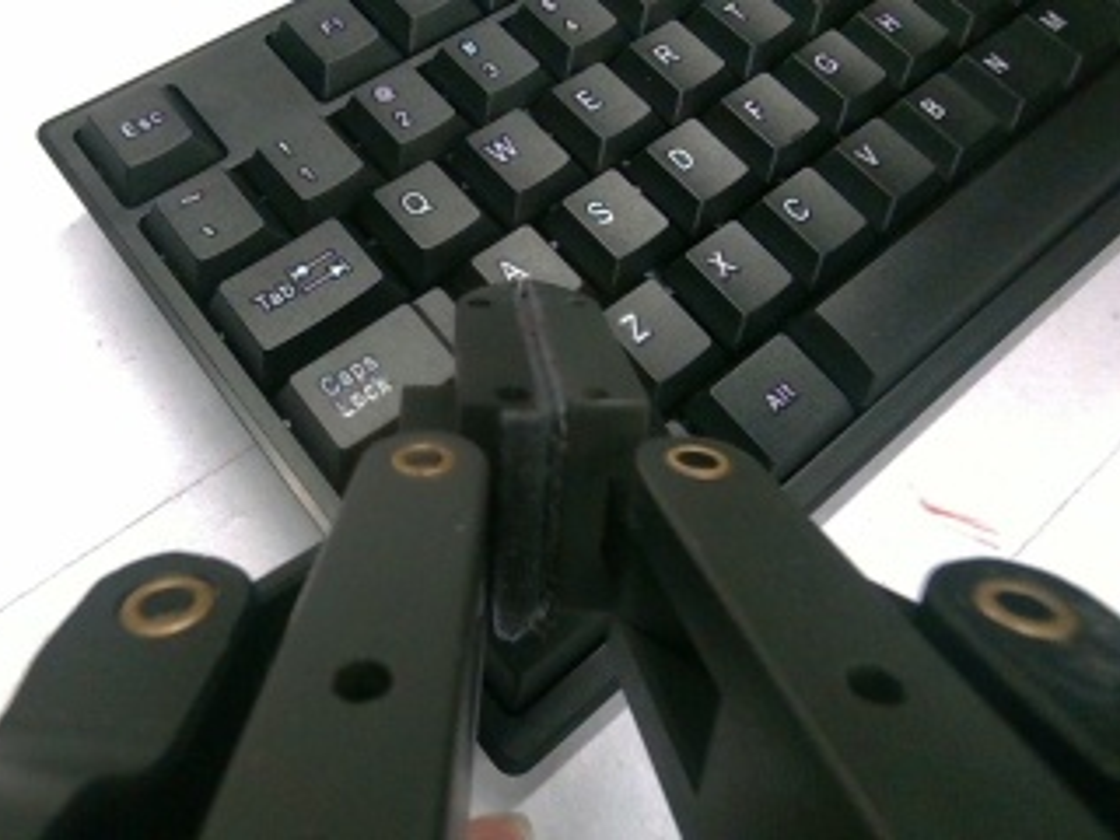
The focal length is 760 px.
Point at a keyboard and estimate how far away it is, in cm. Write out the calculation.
Pixel: (817, 180)
Endpoints: (127, 260), (1086, 260)
Span in the image = 1086 − 127 = 959 px
True span ≈ 16.2 cm
Depth = focal length × true span / span in the image = 760 × 16.2 / 959 = 12.8 cm
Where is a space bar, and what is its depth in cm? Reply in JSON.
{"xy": [904, 302], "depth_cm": 12.1}
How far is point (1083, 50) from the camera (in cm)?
14.4
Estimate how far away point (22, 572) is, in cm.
11.4
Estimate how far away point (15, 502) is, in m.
0.12
